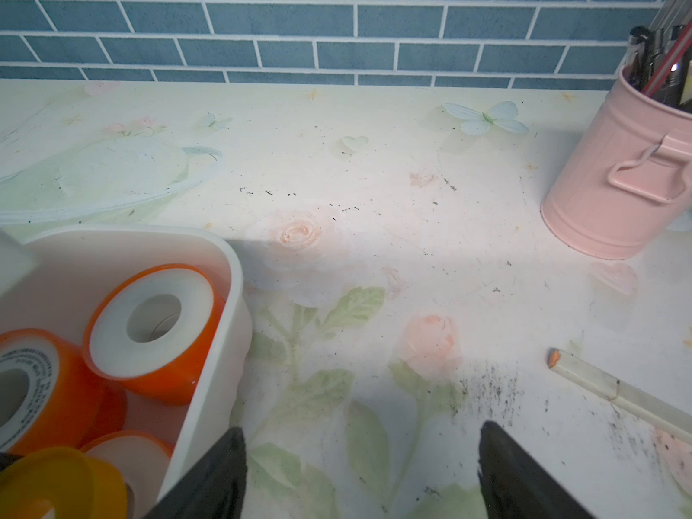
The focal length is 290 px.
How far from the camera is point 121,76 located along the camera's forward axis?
0.525 m

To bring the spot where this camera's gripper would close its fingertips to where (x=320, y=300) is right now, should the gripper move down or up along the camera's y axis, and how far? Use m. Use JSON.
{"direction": "up", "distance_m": 0.022}

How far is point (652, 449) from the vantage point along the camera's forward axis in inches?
6.67

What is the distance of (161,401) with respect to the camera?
184mm

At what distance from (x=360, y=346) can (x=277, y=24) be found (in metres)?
0.466

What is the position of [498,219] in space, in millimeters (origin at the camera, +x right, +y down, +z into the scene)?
(153, -37, 290)

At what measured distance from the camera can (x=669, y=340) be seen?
21.1 centimetres

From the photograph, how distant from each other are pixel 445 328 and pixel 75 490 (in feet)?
0.694

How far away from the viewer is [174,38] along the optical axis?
47.5 cm

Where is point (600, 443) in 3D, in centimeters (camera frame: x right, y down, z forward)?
(15.8, 10.7, 17.2)

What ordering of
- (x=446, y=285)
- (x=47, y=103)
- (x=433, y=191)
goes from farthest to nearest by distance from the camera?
1. (x=47, y=103)
2. (x=433, y=191)
3. (x=446, y=285)

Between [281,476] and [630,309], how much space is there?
0.286 meters

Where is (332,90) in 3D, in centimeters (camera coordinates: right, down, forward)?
(-2.0, -24.5, 46.4)

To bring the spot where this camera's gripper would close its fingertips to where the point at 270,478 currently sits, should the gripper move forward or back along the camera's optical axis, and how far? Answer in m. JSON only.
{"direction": "forward", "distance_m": 0.075}

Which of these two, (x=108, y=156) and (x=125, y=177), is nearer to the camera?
(x=125, y=177)

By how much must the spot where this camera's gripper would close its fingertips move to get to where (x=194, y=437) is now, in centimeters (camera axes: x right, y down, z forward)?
(-6.9, 1.8, 3.2)

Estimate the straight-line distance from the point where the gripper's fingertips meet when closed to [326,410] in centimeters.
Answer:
10.5

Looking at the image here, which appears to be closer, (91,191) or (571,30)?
(91,191)

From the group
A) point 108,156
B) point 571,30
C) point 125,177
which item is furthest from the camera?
point 571,30

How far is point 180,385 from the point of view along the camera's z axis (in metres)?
0.172

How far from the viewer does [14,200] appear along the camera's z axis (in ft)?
1.078

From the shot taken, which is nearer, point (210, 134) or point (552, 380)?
point (552, 380)

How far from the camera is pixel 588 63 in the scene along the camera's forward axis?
45.2 centimetres

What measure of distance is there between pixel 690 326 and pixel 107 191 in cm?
55.5

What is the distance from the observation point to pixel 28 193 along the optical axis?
33.5 cm

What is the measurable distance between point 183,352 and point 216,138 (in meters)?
0.311

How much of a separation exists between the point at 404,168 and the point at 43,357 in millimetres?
330
